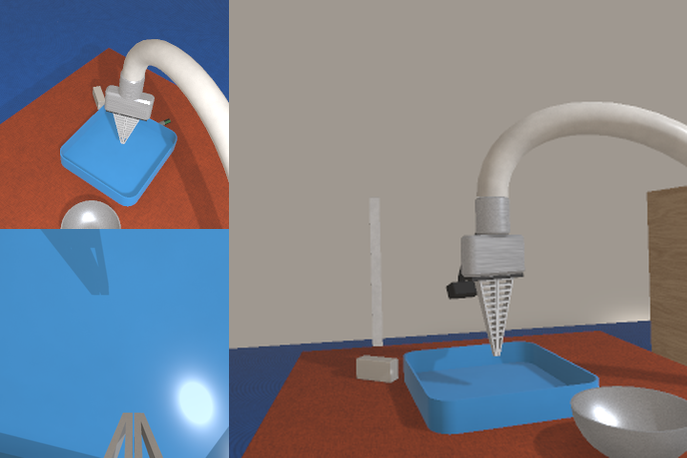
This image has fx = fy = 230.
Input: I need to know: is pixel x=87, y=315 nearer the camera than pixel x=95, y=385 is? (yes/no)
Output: yes
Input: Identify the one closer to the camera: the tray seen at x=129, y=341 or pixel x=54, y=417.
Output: the tray seen at x=129, y=341
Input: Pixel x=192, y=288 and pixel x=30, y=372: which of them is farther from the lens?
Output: pixel x=30, y=372
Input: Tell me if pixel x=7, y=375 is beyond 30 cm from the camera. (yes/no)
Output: no
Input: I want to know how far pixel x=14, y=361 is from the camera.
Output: 16 cm
